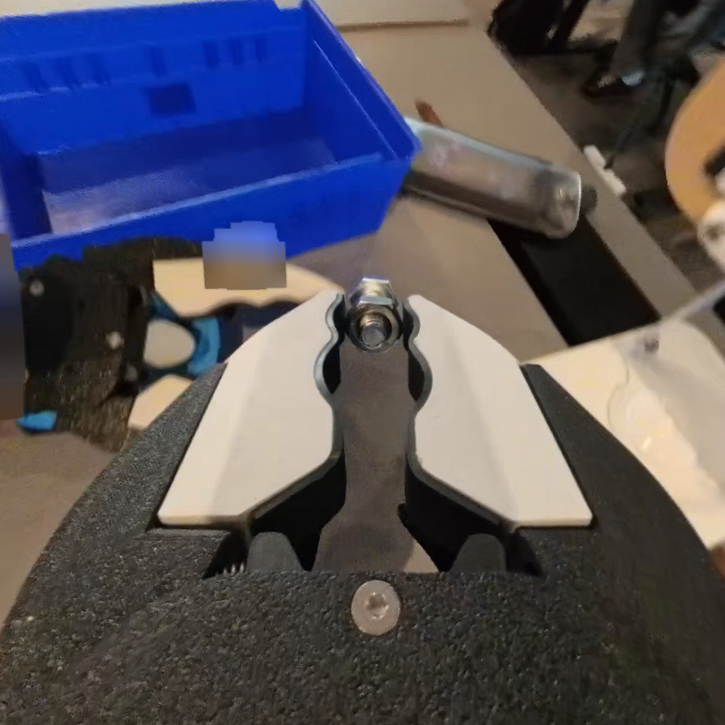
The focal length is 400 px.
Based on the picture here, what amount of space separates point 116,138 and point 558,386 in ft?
1.499

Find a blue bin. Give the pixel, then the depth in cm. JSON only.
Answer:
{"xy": [181, 139], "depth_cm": 38.9}

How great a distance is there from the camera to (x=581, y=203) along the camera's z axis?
39.6 cm

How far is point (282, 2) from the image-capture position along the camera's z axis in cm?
49.9

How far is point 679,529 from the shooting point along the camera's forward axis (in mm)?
61

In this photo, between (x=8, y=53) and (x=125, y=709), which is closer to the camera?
(x=125, y=709)

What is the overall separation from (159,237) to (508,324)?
0.931ft

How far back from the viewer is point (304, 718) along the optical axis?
0.144 ft

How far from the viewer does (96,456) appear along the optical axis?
0.916 feet

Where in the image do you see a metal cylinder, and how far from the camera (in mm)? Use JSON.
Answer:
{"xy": [494, 180], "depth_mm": 403}

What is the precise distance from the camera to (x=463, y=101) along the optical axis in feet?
1.559

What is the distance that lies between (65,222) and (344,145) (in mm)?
252

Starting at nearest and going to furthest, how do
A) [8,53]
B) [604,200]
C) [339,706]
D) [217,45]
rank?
[339,706] → [8,53] → [217,45] → [604,200]

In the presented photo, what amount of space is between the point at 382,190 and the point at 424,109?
0.226m

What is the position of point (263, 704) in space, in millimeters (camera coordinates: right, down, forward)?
(-10, 34, 45)

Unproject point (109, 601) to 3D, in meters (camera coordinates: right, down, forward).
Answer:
(-0.032, 0.030, 0.057)

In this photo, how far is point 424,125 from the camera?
0.425 m

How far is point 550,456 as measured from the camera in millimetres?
72
